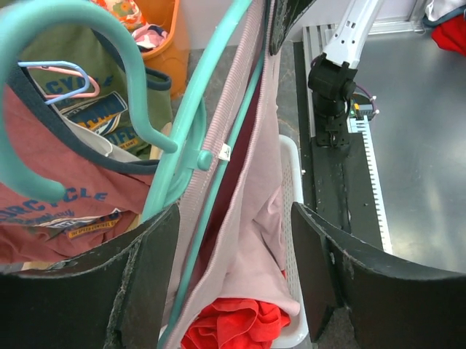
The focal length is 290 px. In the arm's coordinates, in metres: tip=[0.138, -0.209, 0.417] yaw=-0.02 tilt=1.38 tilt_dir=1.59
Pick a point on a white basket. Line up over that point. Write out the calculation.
White basket: pixel (293, 334)
Where the gripper would land: (274, 287)
Offset right in the image ≈ 0.023 m
Offset up in the image ≈ -0.063 m
Image right, in the arm's axes = (cos(yaw), sin(yaw)) = (cos(-0.02), sin(-0.02)) = (1.000, -0.020)
Image up, in the arm's axes = (-sin(yaw), cos(yaw)) = (0.020, 1.000)
Move = offset right × image right + offset up × image up = 0.023 × (1.000, -0.020) + (-0.063) × (0.020, 1.000) = (0.022, -0.063) m
Target = tip + move = (0.138, -0.209) + (0.022, -0.063) = (0.160, -0.272) m
Length of the move = √(0.022² + (-0.063)²) = 0.067 m
Lined up to begin with (within 0.02 m)? 0.067 ≥ 0.02, so no
